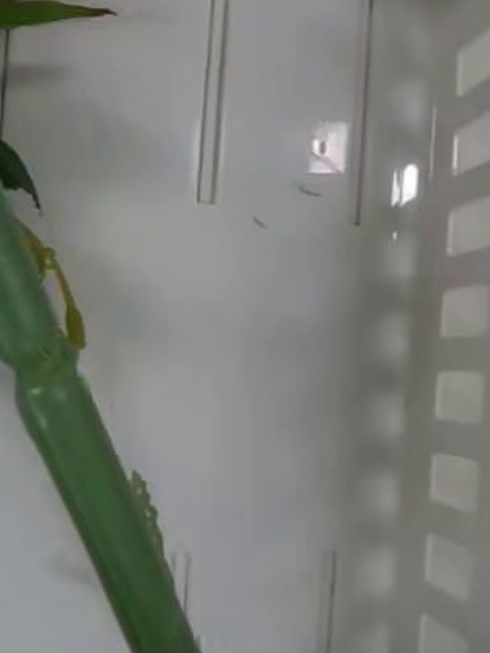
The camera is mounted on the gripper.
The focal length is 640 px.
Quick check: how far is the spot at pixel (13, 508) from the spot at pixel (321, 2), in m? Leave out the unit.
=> 0.180
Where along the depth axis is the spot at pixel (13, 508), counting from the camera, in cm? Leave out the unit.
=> 17.4
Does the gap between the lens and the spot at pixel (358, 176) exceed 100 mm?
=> Yes.
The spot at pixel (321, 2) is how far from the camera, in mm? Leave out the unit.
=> 207
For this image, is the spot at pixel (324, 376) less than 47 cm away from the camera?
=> Yes.
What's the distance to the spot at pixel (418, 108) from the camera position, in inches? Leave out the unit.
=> 8.4
